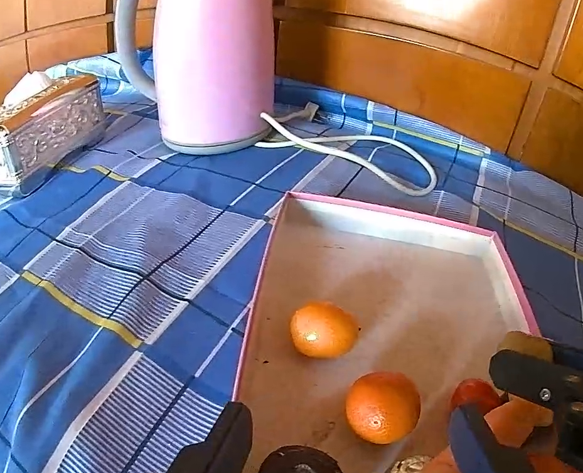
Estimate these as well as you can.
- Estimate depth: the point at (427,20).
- 0.434 m.
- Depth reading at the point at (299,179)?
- 0.392 m.
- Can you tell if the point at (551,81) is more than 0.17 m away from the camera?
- Yes.
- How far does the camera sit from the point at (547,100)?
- 0.413 m.
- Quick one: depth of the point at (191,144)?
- 0.429 m.
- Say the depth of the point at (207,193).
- 0.366 m.
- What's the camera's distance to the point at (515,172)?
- 0.467 m.
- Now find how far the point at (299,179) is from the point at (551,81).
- 0.364 m.
